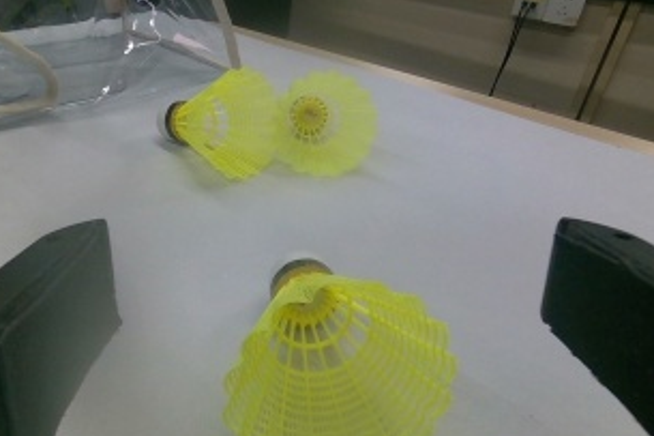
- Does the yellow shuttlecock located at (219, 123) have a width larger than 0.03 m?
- yes
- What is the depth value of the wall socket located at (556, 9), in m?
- about 1.209 m
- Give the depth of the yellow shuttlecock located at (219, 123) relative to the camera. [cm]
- about 28.9 cm
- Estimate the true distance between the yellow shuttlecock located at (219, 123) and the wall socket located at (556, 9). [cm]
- about 127.1 cm
